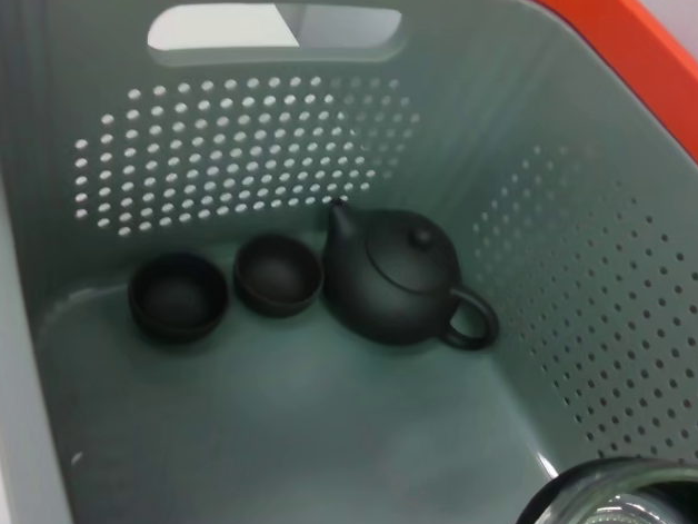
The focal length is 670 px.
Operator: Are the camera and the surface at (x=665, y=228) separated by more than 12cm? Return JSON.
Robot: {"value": true}
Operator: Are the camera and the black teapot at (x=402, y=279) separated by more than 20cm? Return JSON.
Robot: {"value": true}
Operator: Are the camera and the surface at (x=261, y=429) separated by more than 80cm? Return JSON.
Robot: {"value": false}
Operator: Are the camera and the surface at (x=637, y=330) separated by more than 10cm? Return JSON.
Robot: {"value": true}
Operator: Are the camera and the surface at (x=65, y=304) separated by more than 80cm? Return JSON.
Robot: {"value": false}
